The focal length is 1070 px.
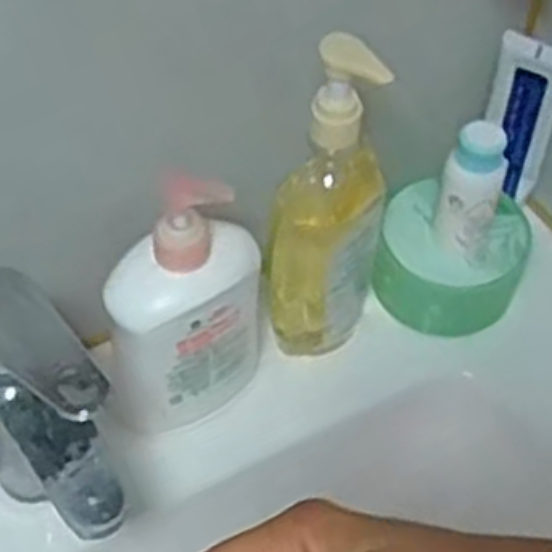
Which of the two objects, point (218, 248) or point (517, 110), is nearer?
point (218, 248)

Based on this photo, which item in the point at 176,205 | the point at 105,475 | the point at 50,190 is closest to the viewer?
the point at 105,475

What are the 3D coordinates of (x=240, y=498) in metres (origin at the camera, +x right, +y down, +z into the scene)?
(-0.022, 0.140, 0.662)

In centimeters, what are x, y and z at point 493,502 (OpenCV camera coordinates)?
(14.0, 14.6, 67.9)

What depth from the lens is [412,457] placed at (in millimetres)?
688

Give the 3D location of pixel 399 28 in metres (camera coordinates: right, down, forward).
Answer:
(0.073, -0.145, 0.640)

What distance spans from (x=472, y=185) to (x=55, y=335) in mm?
275

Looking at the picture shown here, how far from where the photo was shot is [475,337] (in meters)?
0.69

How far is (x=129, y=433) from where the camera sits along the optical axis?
2.139 feet

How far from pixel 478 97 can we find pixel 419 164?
5.8cm

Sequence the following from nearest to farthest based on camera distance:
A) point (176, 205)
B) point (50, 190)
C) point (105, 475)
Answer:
point (105, 475) → point (176, 205) → point (50, 190)

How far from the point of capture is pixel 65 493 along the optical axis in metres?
0.49

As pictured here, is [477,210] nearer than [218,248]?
No

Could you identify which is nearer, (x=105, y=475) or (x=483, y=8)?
(x=105, y=475)

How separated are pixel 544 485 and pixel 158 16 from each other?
14.61 inches

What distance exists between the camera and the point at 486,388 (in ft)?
2.26

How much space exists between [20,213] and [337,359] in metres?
0.22

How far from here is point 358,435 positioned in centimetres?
68.8

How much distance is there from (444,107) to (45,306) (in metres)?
0.30

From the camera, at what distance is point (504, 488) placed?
0.68 m

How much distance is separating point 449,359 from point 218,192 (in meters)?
0.23

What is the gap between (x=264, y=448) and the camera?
0.68 meters

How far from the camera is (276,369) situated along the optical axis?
0.69 m
